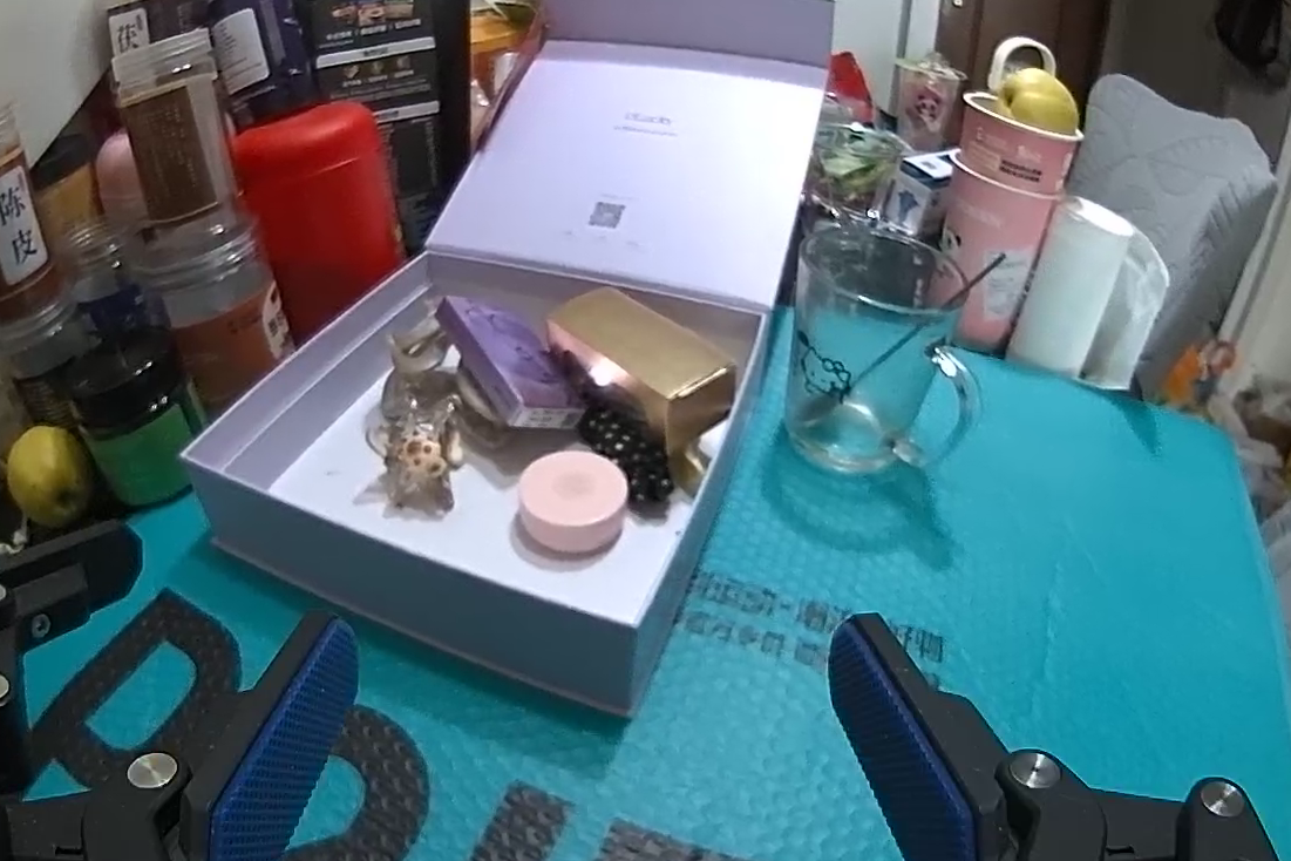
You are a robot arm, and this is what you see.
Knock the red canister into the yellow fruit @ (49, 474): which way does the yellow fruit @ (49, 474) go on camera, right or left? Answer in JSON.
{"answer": "left"}
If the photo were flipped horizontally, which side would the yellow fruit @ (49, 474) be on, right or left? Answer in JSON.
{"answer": "right"}
